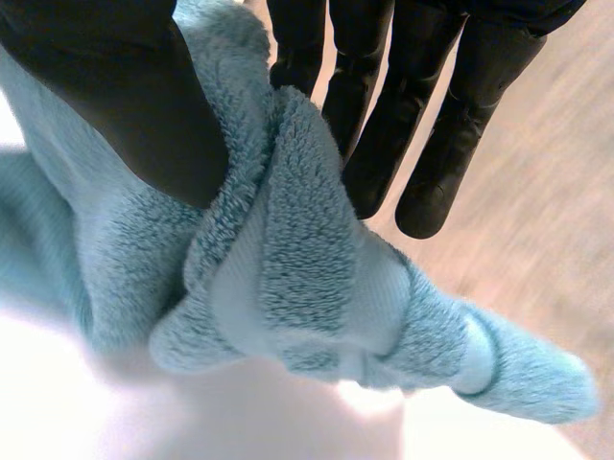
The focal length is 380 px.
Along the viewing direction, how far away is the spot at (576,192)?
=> 0.569m
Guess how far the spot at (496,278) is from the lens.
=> 0.632m
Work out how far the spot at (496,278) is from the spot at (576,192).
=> 0.178m
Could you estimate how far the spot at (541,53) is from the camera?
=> 0.588m
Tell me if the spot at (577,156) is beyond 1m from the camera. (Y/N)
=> N
